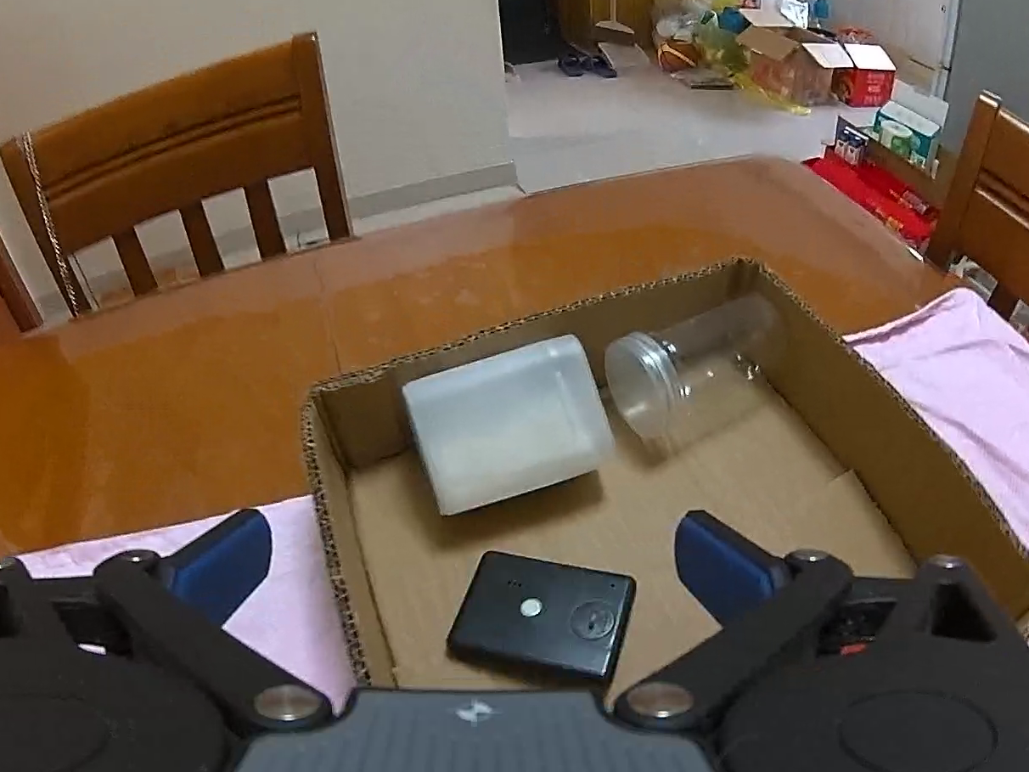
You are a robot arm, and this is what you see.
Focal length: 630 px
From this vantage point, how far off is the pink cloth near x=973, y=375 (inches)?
Around 13 inches
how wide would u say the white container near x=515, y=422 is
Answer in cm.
Around 8 centimetres
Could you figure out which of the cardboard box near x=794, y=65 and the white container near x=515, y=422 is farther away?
The cardboard box
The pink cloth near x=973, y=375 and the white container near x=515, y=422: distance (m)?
Around 0.33 metres
